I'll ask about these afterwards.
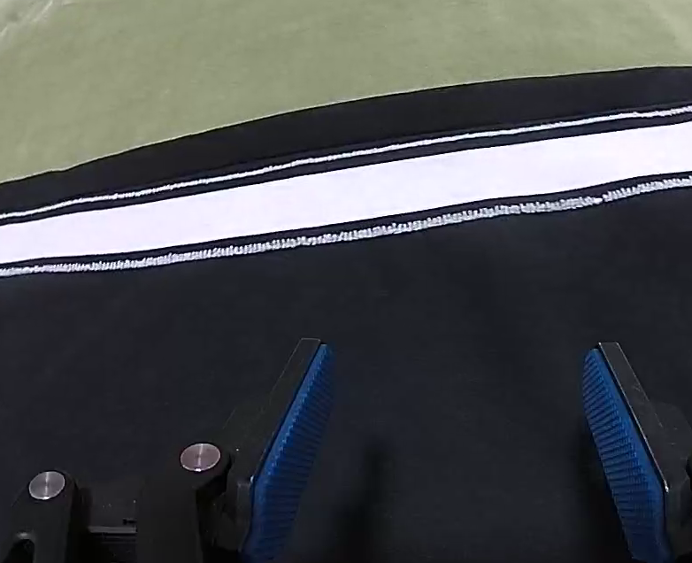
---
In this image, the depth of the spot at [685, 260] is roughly 17.3 centimeters.
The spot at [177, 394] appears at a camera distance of 20.0 centimeters.
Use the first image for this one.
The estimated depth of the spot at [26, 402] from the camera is 21.4 centimeters.
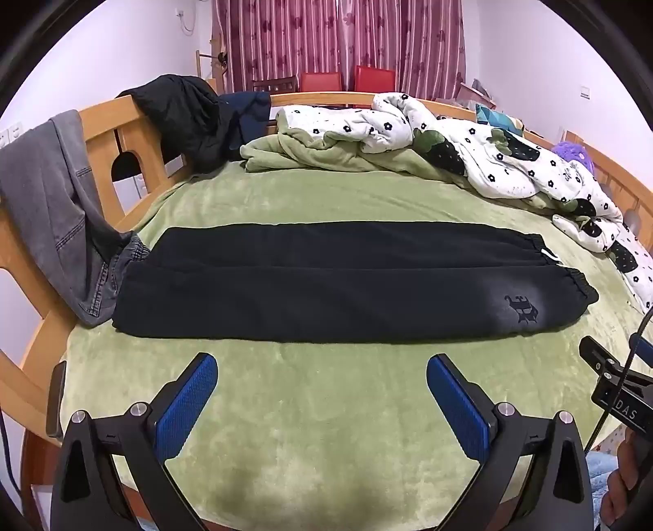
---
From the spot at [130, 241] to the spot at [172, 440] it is 57.1 centimeters.
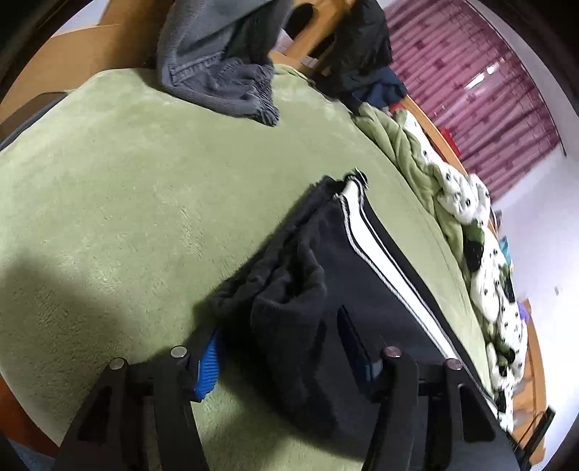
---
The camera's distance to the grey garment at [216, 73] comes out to 22.2 centimeters.
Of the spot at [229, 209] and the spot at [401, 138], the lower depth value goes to the spot at [229, 209].
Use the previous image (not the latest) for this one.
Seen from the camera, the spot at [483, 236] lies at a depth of 47.4 centimeters.
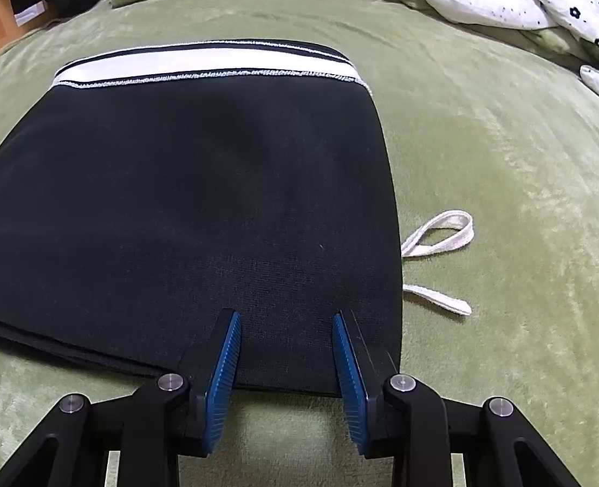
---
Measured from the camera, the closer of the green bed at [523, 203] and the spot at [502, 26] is the green bed at [523, 203].
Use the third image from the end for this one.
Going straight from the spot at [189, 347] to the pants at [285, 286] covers 16.7 centimeters.
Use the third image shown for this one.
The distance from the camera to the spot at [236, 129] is 19.8 centimeters.
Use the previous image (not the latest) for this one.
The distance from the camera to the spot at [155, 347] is 7.7 centimeters.
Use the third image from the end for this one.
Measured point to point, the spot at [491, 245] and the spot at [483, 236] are 3.1 centimeters apart.
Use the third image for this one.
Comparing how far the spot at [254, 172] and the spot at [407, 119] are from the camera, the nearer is the spot at [254, 172].
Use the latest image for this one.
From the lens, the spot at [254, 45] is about 22.6 centimeters away.
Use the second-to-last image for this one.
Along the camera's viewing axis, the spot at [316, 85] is 65.2 centimeters out.
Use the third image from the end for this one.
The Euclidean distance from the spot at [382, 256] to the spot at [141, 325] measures 42.2 centimeters.
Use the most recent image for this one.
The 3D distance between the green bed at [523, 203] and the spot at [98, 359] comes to 29.1 centimeters.
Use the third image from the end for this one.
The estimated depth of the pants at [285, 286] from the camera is 36.0 centimeters.
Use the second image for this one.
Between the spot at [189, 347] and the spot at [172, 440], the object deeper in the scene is the spot at [189, 347].
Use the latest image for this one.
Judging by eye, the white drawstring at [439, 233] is 20.1 centimeters from the camera.
